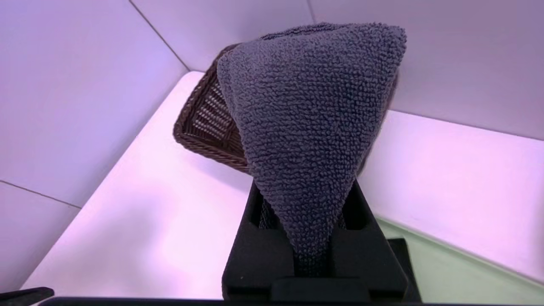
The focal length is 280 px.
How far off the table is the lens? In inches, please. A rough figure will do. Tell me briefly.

The lens's height over the table is 14 inches.

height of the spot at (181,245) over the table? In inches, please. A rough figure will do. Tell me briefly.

Measured up from the table, the spot at (181,245) is at 0 inches.

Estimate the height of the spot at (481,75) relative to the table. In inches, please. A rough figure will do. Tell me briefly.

Relative to the table, the height of the spot at (481,75) is 4 inches.

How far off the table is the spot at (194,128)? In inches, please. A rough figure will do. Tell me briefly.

Relative to the table, the height of the spot at (194,128) is 3 inches.

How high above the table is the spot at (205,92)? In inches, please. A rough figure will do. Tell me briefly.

Relative to the table, the height of the spot at (205,92) is 4 inches.

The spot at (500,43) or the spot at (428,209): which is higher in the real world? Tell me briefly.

The one that's higher is the spot at (500,43).

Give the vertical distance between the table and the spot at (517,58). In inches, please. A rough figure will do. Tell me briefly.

Relative to the table, the height of the spot at (517,58) is 5 inches.

